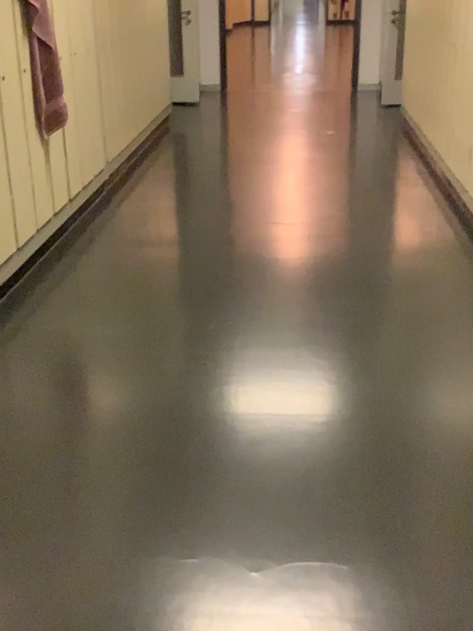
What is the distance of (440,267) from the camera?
4362 mm

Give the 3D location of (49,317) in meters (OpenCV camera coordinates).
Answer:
(-0.82, 0.01, 3.81)

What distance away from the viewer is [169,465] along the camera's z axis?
8.70ft

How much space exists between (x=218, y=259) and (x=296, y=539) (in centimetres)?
243

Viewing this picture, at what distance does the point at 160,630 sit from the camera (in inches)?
78.0

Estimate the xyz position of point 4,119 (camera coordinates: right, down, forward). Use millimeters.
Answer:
(-1039, -877, 3890)

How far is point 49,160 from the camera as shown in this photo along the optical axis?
15.2ft

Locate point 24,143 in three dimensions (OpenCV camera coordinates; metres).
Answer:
(-1.02, -0.83, 4.20)

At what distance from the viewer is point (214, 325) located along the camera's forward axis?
370 centimetres

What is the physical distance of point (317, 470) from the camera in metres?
2.62

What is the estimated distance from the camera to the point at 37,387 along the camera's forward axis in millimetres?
3165

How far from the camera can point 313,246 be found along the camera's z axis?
4695 mm

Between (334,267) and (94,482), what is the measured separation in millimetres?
2150

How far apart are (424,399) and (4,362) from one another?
1.59m

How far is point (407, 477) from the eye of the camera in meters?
2.56
